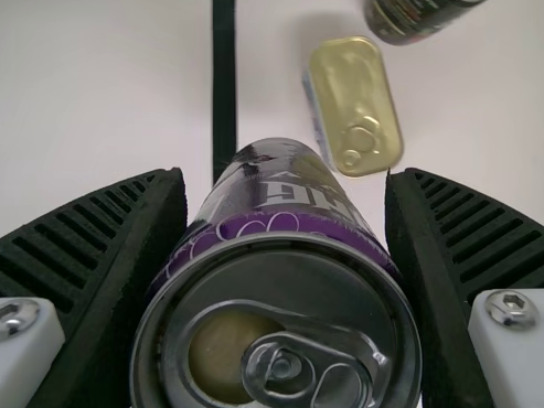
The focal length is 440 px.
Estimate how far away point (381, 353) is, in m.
0.083
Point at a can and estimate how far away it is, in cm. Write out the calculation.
Pixel: (278, 315)
Opposite edges: (157, 278), (396, 278)
Span in pixels = 396 - 157 = 239 px
Physical span: about 4.6 cm
Depth = focal length * physical span / span in pixels = 440 * 4.6 / 239 = 8.5 cm
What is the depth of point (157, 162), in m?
0.330
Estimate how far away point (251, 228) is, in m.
0.085
